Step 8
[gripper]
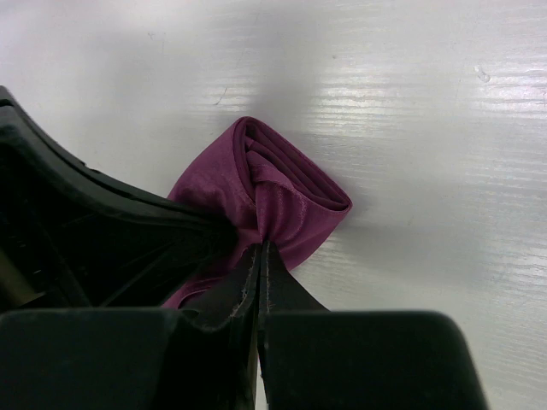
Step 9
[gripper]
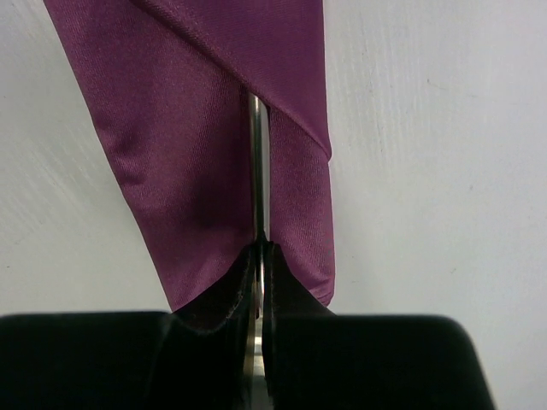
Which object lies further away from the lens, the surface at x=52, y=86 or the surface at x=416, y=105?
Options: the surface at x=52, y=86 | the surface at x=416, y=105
the surface at x=416, y=105
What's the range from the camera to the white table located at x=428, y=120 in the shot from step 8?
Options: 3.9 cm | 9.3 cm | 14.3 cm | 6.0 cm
14.3 cm
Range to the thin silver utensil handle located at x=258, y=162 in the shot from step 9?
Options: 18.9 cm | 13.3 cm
13.3 cm
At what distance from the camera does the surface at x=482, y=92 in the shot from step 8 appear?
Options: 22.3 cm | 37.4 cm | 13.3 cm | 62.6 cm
13.3 cm
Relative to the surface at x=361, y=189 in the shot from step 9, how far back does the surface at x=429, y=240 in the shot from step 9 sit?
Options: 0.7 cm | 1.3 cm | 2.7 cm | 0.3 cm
2.7 cm
